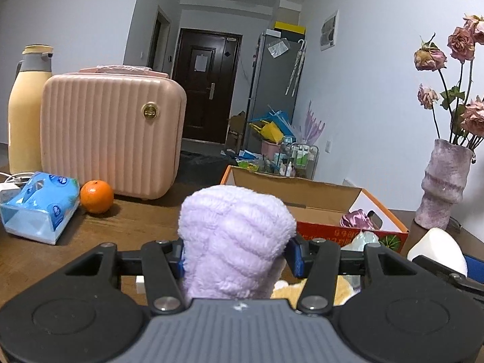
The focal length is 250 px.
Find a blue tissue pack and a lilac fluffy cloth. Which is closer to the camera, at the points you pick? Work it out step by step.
Blue tissue pack: pixel (41, 211), depth ≈ 25.8 cm
Lilac fluffy cloth: pixel (236, 232), depth ≈ 10.2 cm
Compare the depths: 10.2 < 25.8
Closer: lilac fluffy cloth
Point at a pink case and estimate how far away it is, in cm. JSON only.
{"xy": [101, 128], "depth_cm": 41.0}
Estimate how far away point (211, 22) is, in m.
4.161
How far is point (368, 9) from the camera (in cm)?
130.5
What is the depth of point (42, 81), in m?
0.411
